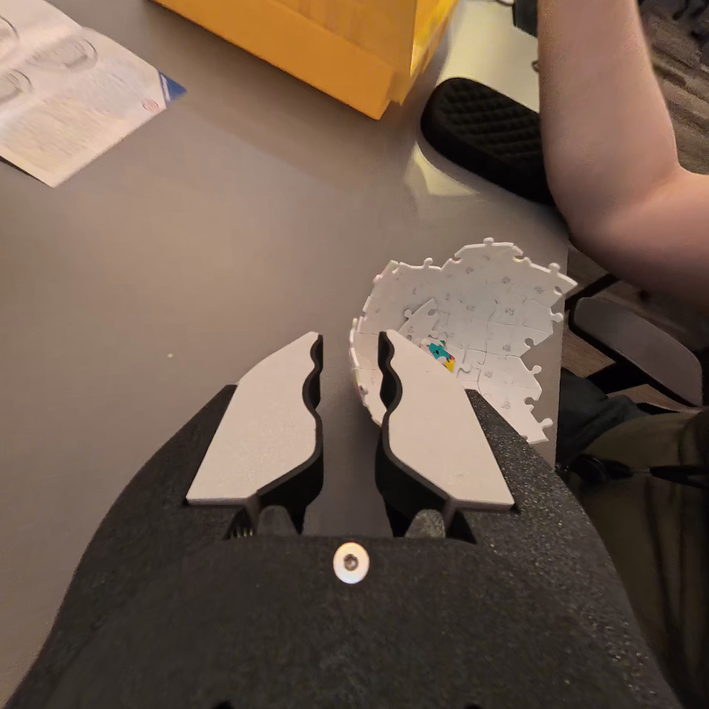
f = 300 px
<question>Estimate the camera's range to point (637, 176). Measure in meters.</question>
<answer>0.279 meters, roughly.</answer>
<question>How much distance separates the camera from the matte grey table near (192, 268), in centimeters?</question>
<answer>Looks like 21.7 centimeters.</answer>
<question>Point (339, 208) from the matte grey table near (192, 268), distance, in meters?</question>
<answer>About 0.134 meters, straight-line.</answer>
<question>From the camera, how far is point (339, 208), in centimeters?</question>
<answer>I'd estimate 26.6 centimeters.</answer>
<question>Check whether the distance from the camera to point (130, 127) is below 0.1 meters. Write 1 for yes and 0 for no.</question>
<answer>0</answer>
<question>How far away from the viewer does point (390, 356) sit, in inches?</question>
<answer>Looks like 4.4 inches.</answer>
